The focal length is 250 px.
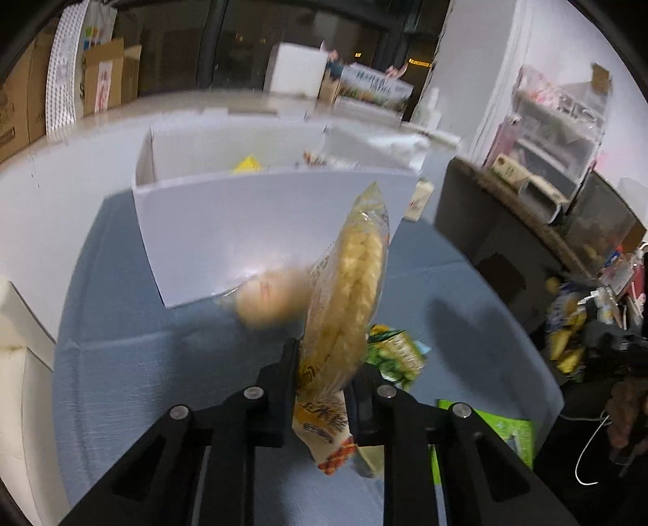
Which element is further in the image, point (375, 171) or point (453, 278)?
point (453, 278)

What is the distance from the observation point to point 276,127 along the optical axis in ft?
1.049

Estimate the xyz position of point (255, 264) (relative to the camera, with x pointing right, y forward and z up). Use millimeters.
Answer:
(-58, 222, 14)

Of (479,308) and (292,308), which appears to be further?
(479,308)

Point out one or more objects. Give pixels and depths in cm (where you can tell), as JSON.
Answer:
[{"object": "open white box", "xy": [259, 227], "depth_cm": 19.3}, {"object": "green pack", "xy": [505, 434]}, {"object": "green pea bag", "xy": [395, 354], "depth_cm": 18.1}, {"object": "blue cloth", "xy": [122, 364], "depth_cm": 14.9}, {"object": "clear yellow cracker pack", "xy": [348, 291]}]

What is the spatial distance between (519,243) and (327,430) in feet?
4.273

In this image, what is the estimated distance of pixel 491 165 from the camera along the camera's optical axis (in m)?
0.632

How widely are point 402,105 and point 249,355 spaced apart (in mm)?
950

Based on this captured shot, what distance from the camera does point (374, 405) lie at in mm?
75

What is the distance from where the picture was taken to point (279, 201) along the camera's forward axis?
0.184 metres

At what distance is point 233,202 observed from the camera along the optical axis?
163 mm

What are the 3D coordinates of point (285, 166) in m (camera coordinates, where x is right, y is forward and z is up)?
(-0.056, 0.375, 0.186)

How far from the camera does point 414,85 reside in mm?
692

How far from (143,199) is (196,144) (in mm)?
211

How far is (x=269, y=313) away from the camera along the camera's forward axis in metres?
0.209

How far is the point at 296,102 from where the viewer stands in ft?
1.647

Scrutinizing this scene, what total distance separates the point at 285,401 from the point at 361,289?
0.046 meters

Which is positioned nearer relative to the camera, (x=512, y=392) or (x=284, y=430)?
(x=284, y=430)
